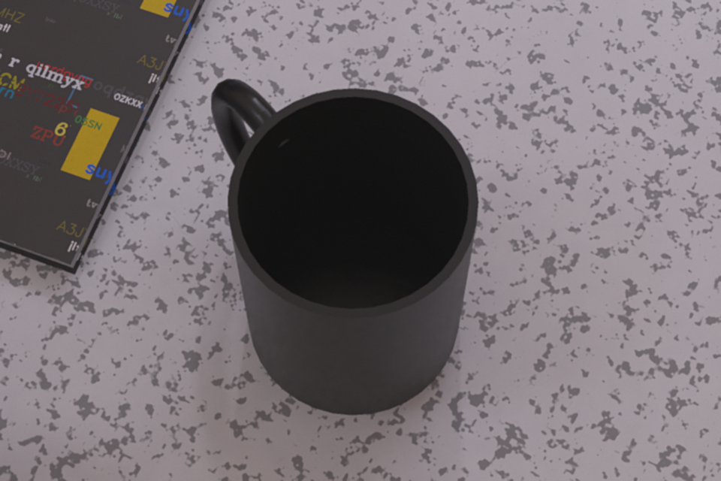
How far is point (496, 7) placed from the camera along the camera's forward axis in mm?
637

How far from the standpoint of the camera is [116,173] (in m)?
0.607

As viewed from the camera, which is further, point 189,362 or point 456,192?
point 189,362

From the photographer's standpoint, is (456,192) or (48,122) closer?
(456,192)

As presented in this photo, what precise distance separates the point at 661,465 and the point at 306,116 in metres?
0.179

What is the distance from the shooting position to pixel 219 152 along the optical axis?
0.613 metres

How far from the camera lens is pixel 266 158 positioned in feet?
1.697

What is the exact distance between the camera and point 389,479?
56.5 centimetres

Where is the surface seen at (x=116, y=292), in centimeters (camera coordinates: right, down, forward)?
(-8.9, 1.9, 59.1)

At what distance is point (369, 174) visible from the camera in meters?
0.560

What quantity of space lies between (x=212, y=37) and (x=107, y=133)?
61 millimetres

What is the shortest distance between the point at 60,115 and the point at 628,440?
0.241 metres

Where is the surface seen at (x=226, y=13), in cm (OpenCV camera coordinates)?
(-5.3, -8.9, 63.6)

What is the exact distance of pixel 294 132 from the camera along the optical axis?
518 millimetres

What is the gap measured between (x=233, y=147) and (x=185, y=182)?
0.150 feet

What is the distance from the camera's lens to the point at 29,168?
23.54 inches

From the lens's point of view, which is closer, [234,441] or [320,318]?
[320,318]
